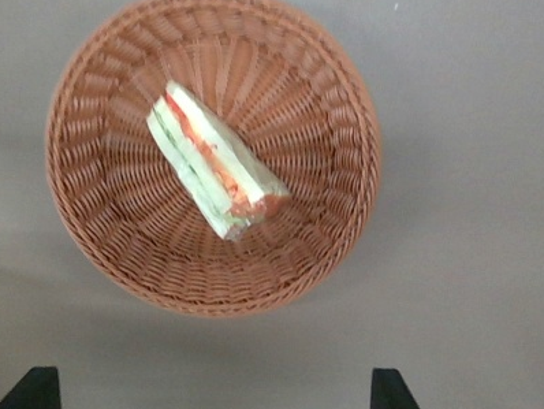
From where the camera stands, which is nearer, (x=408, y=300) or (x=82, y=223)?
(x=82, y=223)

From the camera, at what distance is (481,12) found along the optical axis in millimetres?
481

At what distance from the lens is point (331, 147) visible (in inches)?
19.78

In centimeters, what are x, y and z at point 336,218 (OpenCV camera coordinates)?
(6.0, 1.3, 49.8)

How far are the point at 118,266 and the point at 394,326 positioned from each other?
0.296 meters

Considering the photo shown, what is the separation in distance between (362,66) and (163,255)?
10.47 inches

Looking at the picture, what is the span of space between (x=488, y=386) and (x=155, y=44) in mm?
505

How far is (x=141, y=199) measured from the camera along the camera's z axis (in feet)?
1.702

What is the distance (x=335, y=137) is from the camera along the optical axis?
49.5 centimetres

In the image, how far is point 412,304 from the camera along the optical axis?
1.854ft

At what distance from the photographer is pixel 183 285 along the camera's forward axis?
1.700ft

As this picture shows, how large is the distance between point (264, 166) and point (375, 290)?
0.195 meters

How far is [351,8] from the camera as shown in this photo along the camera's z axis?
0.479 meters

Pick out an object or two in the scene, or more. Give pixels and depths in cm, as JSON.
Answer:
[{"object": "basket", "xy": [90, 214], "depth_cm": 49.7}, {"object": "sandwich", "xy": [215, 162], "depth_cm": 41.9}]

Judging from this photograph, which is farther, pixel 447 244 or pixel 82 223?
pixel 447 244

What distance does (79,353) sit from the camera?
58.2 centimetres

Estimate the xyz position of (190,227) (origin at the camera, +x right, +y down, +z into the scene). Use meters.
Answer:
(-0.081, 0.023, 0.526)

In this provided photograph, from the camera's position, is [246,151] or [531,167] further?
[531,167]
